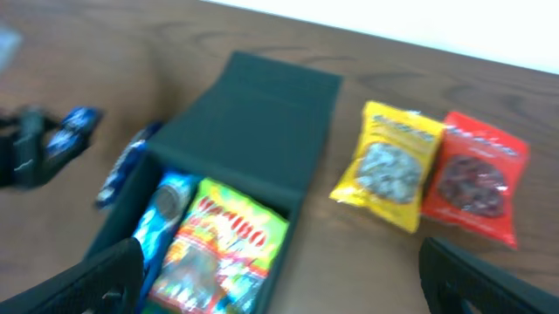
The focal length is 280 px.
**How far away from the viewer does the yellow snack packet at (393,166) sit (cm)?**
Around 37.4 centimeters.

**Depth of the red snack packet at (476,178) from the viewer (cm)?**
The camera is 35.9 centimeters from the red snack packet at (476,178).

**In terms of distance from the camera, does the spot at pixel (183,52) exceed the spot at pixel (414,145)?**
yes

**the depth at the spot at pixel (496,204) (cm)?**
About 34.6 centimeters from the camera.

